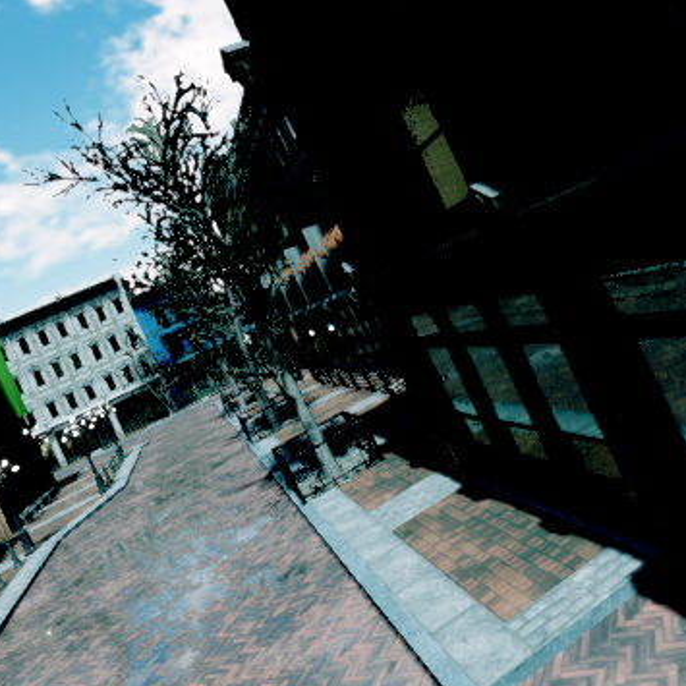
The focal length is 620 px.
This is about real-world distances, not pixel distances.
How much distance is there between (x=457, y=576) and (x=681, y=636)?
2.96 meters

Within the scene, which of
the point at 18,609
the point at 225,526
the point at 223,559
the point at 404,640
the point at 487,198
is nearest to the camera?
the point at 487,198

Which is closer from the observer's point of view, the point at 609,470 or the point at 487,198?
the point at 487,198

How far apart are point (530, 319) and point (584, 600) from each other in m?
2.89

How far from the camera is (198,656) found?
10035 mm

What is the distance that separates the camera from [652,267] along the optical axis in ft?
16.1

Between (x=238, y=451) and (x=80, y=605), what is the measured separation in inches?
389

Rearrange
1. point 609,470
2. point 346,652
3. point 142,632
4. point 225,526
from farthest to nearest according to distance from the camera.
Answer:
point 225,526 → point 142,632 → point 346,652 → point 609,470

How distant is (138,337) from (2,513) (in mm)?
26594

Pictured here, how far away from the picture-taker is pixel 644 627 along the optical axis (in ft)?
20.1

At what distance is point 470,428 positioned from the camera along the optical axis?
10.4 m

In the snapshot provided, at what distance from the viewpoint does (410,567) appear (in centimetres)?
909

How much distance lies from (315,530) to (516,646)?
20.9 feet

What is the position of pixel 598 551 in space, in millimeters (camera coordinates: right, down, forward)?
(2917, 2308, 7342)

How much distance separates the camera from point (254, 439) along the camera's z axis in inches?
975

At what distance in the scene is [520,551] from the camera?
812 cm

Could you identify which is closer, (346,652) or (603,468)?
(603,468)

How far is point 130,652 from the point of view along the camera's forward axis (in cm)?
1139

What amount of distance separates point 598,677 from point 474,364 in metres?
4.06

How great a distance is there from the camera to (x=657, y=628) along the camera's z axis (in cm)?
603

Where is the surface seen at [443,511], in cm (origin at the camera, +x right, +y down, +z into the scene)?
(164, 261, 1037)

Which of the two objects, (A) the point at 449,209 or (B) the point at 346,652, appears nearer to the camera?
(A) the point at 449,209

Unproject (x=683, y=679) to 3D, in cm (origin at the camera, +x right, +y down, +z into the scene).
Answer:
(279, 269, 541)
